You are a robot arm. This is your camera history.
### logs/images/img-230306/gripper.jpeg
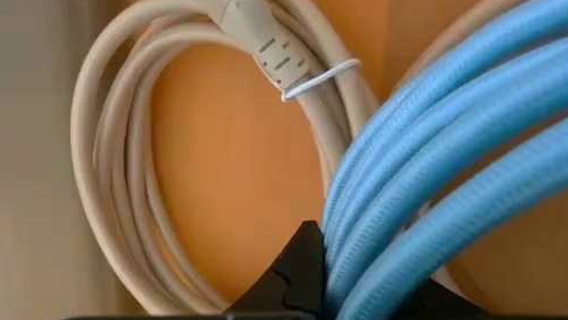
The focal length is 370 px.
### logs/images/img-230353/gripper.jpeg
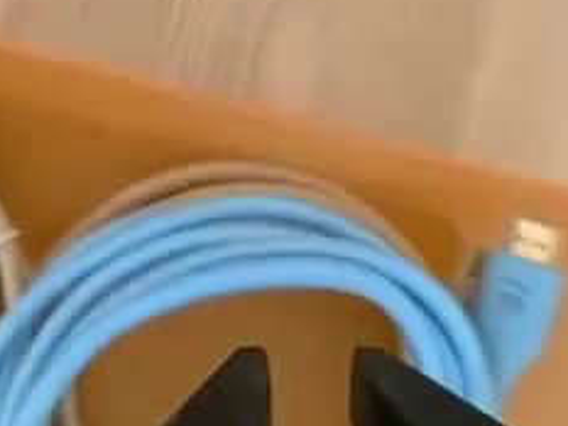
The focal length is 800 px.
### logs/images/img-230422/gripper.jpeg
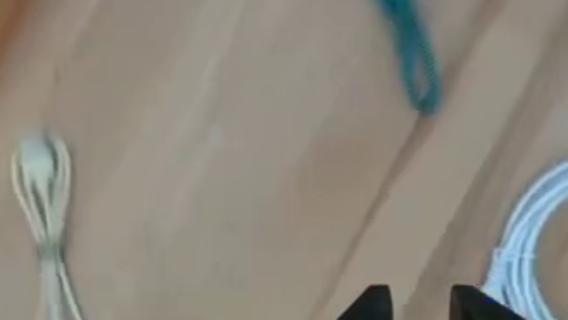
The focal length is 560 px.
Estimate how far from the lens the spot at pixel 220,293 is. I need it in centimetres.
~32.9 cm
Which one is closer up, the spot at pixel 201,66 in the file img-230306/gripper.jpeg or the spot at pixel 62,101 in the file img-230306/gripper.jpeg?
The spot at pixel 201,66 in the file img-230306/gripper.jpeg
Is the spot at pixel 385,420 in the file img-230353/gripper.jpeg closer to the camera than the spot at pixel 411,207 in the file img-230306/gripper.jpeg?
No
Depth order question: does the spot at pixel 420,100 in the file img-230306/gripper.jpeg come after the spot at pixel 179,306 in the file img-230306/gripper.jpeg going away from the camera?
No
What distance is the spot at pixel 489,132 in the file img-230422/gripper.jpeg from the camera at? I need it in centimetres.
~32.0 cm
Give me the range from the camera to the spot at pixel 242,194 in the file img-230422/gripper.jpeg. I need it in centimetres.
~32.8 cm
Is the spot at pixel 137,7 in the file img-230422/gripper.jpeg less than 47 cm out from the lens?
Yes
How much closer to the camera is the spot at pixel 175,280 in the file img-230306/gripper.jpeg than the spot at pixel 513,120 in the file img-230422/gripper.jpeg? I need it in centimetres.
16.4 cm
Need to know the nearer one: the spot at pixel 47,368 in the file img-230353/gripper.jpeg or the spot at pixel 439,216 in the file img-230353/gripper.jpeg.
The spot at pixel 47,368 in the file img-230353/gripper.jpeg
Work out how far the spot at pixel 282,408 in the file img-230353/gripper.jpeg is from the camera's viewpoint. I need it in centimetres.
~23.1 cm
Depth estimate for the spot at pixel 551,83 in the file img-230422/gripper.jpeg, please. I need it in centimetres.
~31.8 cm
